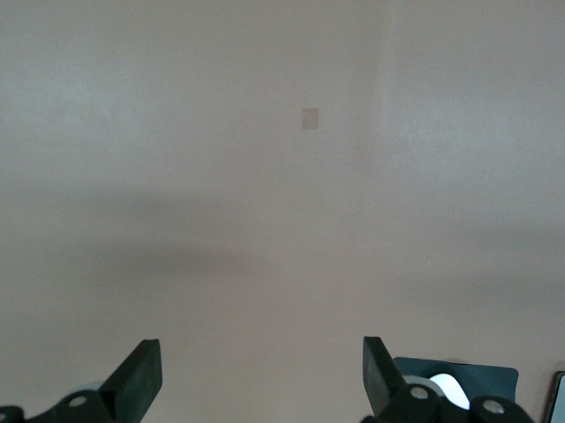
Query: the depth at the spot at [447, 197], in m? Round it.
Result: 0.50
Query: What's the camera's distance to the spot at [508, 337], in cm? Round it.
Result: 54
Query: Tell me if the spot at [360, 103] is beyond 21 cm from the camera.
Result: yes
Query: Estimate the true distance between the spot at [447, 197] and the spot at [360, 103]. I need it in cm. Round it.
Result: 19
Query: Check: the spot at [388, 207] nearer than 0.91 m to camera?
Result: yes
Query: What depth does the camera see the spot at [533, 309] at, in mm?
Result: 528
